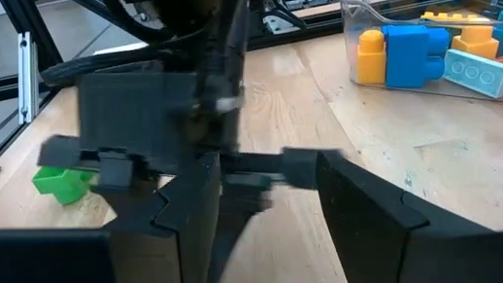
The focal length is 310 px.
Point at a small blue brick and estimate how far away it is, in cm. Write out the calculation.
Location: (475, 72)
Endpoints: (470, 88), (480, 57)
Size in the image = √((480 - 470)² + (88 - 57)²) = 33 px
Actual size ≈ 3.3 cm
Distance = focal length · actual size / size in the image = 310 · 3.3 / 33 = 31.0 cm
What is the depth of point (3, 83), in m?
0.580
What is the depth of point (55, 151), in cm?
19.4
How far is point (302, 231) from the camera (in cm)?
22.7
